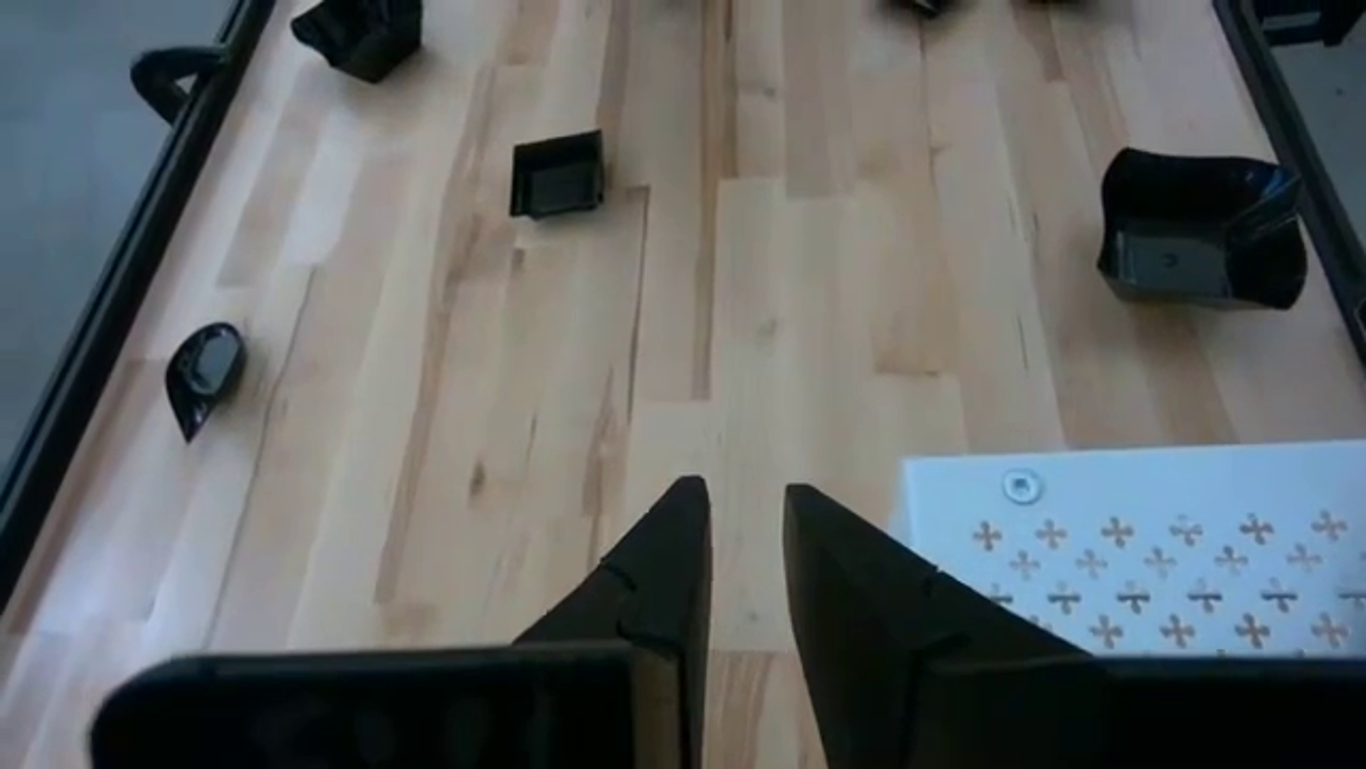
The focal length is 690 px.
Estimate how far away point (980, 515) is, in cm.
18.1
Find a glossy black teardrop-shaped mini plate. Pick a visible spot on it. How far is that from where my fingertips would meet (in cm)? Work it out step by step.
Where the fingertips would meet: pixel (753, 511), depth: about 11.0 cm
Glossy black teardrop-shaped mini plate: pixel (205, 364), depth: about 43.2 cm
Ahead = object depth - fingertip depth = 43.2 - 11.0 = 32.2 cm
Right of the fingertips: about -31.5 cm
Down from the fingertips: about -3.6 cm
Distance = sqrt(ahead^2 + right^2 + down^2) = sqrt(32.2^2 + (-31.5)^2 + (-3.6)^2) = 45.2 cm
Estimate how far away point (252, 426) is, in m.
0.42
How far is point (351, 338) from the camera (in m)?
0.43
